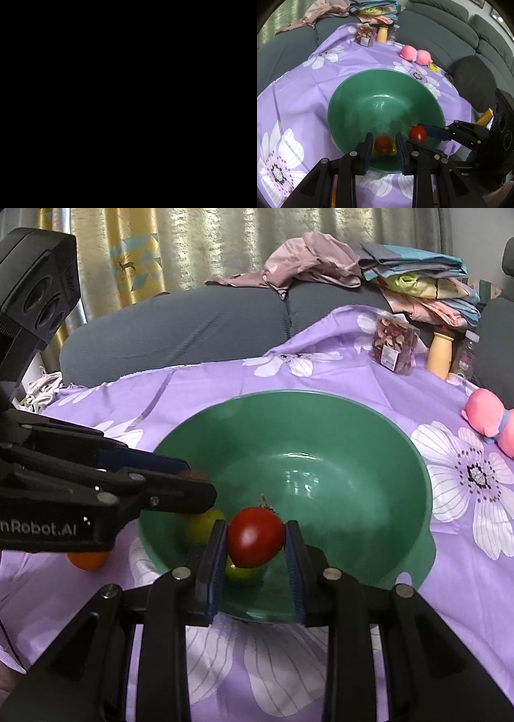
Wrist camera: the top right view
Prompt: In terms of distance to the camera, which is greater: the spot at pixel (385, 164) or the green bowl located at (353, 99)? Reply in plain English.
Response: The green bowl located at (353, 99) is further away.

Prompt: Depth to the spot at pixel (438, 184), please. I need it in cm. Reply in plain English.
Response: I'd estimate 5cm.

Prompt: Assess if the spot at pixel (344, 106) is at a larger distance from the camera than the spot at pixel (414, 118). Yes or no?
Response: No

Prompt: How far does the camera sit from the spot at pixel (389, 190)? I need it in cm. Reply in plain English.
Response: Roughly 12cm.

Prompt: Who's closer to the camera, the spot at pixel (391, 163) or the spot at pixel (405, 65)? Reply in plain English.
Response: It's the spot at pixel (391, 163).

